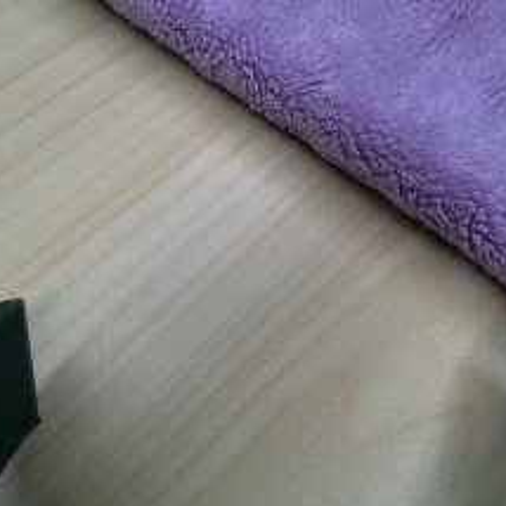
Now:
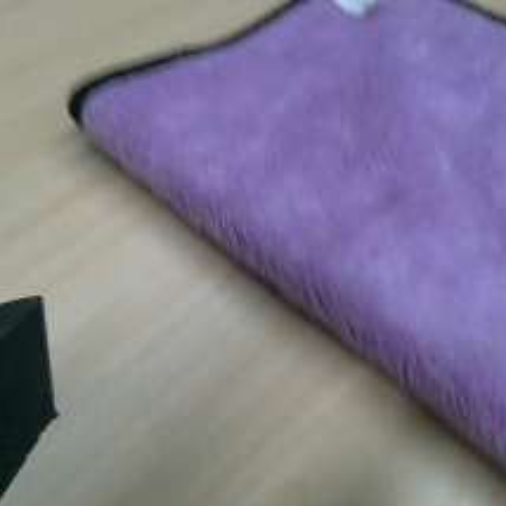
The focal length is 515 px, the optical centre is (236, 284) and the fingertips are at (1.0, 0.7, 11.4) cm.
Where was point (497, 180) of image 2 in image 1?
out of view
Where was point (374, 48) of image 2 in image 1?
out of view
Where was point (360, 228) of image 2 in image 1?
[414, 58]
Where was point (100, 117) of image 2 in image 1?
out of view
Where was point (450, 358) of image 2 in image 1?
out of view
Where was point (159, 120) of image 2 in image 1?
out of view
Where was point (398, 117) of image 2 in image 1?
out of view
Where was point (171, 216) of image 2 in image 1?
[175, 66]
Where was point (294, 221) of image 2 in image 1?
[328, 55]
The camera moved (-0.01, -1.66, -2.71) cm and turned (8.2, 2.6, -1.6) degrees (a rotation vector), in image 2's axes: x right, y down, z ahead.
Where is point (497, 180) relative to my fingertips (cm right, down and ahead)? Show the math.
Match in image 1: out of view, so can't triangulate
Depth ≈ 17.7 cm
Right of the camera = (x - centre x) · depth / focal length = (497 - 236) · 17.7 / 515 = 9.0 cm
Down from the camera = (y - centre y) · depth / focal length = (180 - 284) · 17.7 / 515 = -3.6 cm
Offset = (right, down, depth) - fingertips = (9.0, -3.6, 17.7) - (1.0, 0.7, 11.4) = (8.0, -4.3, 6.3) cm
Between the fingers? no
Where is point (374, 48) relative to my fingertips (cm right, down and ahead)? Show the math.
Match in image 1: out of view, so can't triangulate
Depth ≈ 21.8 cm
Right of the camera = (x - centre x) · depth / focal length = (374 - 236) · 21.8 / 515 = 5.8 cm
Down from the camera = (y - centre y) · depth / focal length = (48 - 284) · 21.8 / 515 = -10.0 cm
Offset = (right, down, depth) - fingertips = (5.8, -10.0, 21.8) - (1.0, 0.7, 11.4) = (4.8, -10.7, 10.4) cm
Between the fingers? no
